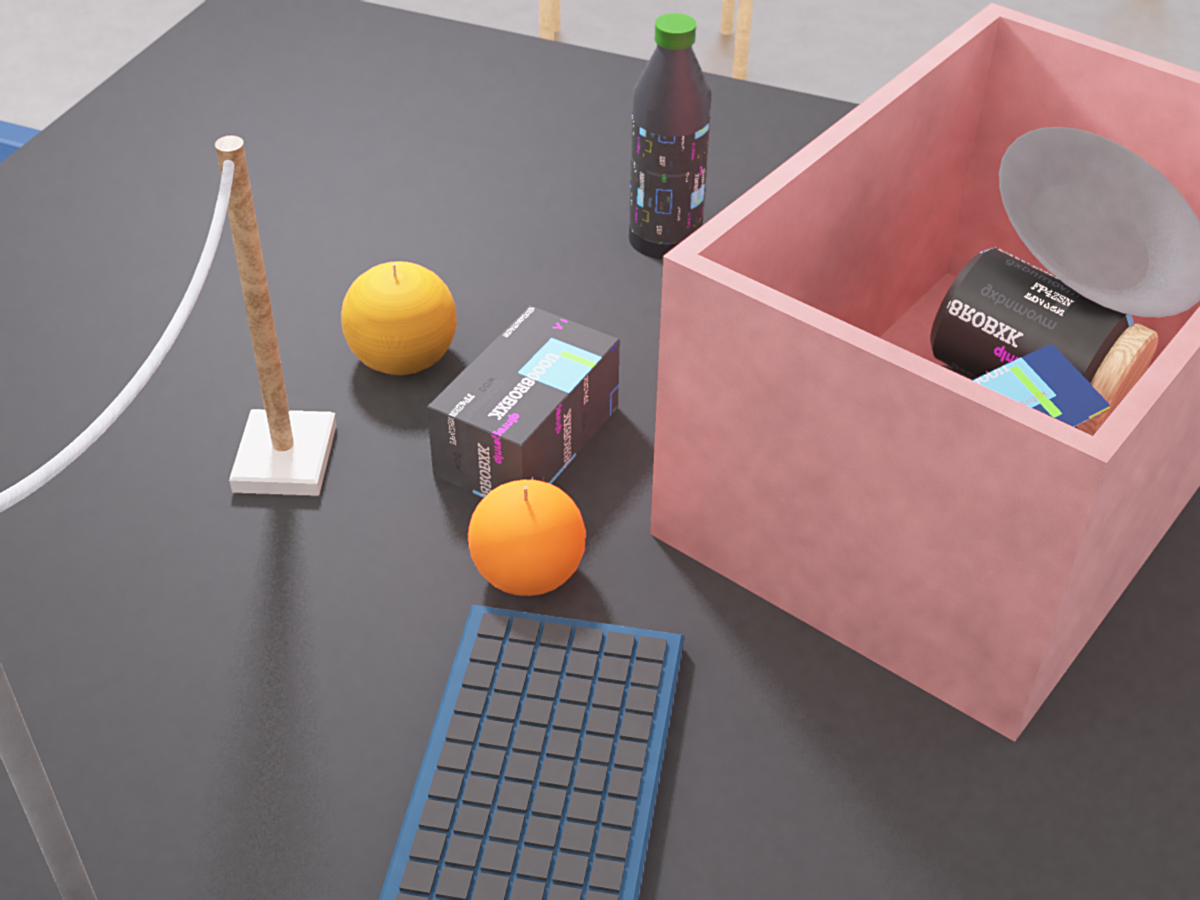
Prompt: In the real world, how wide is the bottle?
Response: about 5.7 centimetres

Prompt: What's the end-to-end length of the box?
Response: about 14.3 centimetres

Prompt: In the real world, how wide is the box?
Response: about 9.2 centimetres

Prompt: Which of the bottle and the plate at pixel x=1103, y=221 is at the greater distance from the camera?
Response: the bottle

Prompt: Compute the real length of the bottle.
Response: about 19.3 centimetres

Prompt: Can you tell how far the box is from the camera?
Response: about 98.4 centimetres

